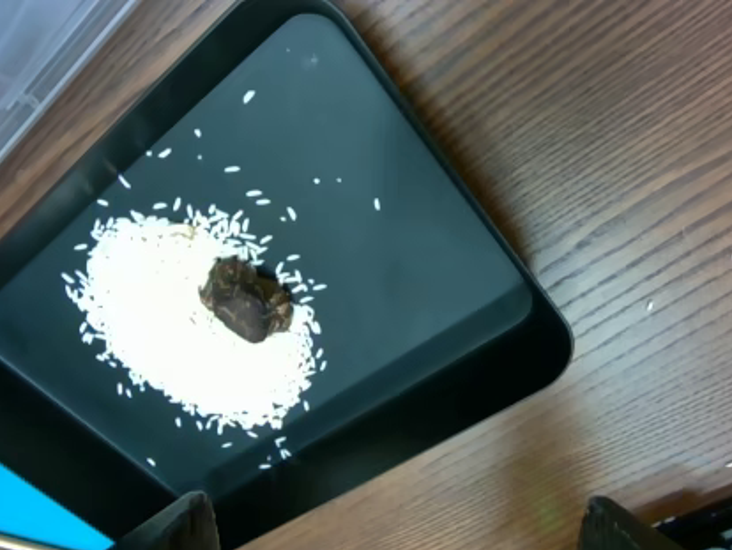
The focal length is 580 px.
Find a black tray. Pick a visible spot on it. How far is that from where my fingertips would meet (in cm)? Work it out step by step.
Where the fingertips would meet: at (393, 526), depth ≈ 9.5 cm
Black tray: at (444, 338), depth ≈ 28.6 cm
Ahead = object depth − fingertip depth = 28.6 − 9.5 = 19.1 cm
Right of the fingertips ≈ 2.5 cm
Down from the fingertips ≈ -2.4 cm
Total distance = √(ahead² + right² + down²) = √(19.1² + 2.5² + (-2.4)²) = 19.4 cm
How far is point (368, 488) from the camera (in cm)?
34.7
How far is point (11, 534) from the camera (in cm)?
38.0
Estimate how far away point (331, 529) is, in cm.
36.8
